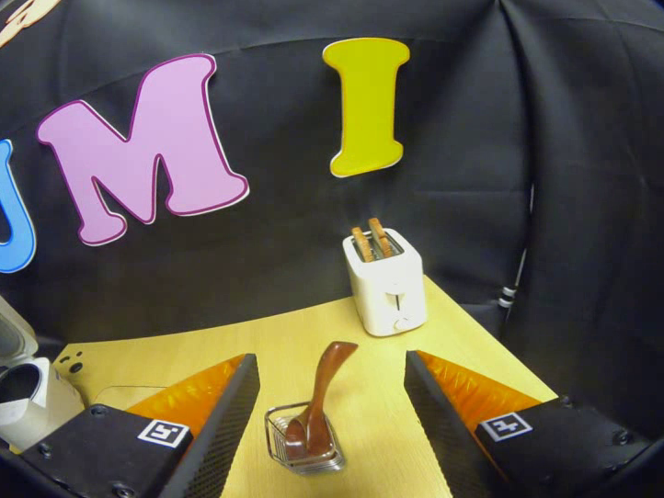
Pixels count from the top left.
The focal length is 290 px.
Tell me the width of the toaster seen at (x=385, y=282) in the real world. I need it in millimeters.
Looks like 128 millimeters.
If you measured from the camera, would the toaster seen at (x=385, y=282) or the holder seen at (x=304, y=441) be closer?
The holder is the nearer one.
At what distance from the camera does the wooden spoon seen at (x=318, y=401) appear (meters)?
The depth is 0.298 meters.
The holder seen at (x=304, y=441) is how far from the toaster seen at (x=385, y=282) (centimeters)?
31.1 centimeters
